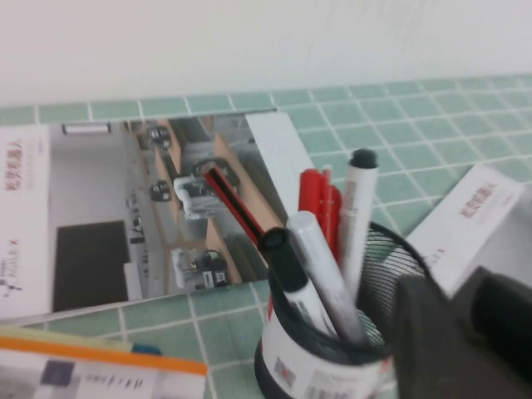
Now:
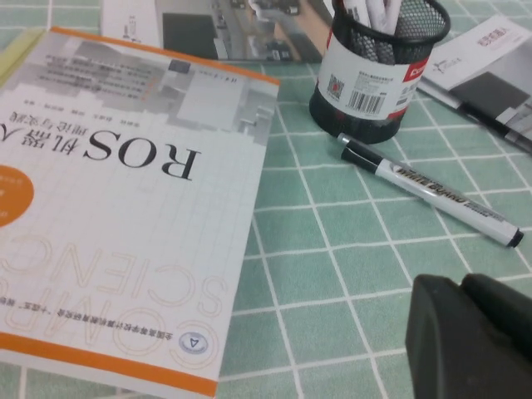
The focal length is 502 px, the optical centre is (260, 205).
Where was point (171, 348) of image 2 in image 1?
out of view
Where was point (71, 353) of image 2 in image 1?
out of view
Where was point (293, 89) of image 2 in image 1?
[233, 334]
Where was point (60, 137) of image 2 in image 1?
out of view
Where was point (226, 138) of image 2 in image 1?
out of view
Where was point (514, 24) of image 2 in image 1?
[500, 175]
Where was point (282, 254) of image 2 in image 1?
out of view
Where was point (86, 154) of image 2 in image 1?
out of view
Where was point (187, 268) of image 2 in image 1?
out of view
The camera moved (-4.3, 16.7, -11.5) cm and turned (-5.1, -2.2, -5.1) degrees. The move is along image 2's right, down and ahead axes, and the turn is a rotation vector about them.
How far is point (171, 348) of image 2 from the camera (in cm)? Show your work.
In image 1: out of view, so can't triangulate
Estimated depth ≈ 25.2 cm
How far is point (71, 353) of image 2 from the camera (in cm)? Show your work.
In image 1: out of view, so can't triangulate
Estimated depth ≈ 24.0 cm
